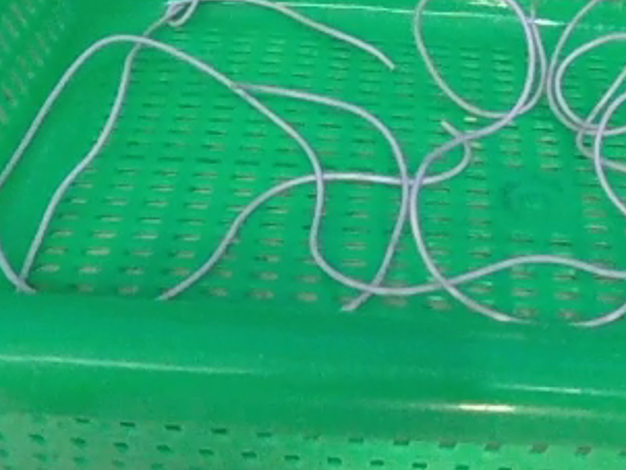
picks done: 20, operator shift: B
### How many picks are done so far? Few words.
20 picks

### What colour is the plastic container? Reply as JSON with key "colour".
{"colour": "green"}

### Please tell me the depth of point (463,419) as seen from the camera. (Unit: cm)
8.9 cm.

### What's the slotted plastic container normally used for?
Holding or carrying items

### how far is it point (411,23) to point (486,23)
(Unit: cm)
2.8 cm.

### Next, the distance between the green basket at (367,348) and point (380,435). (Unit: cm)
1.1 cm.

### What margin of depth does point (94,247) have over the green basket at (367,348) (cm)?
13.6 cm.

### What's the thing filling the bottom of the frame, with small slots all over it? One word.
Basket

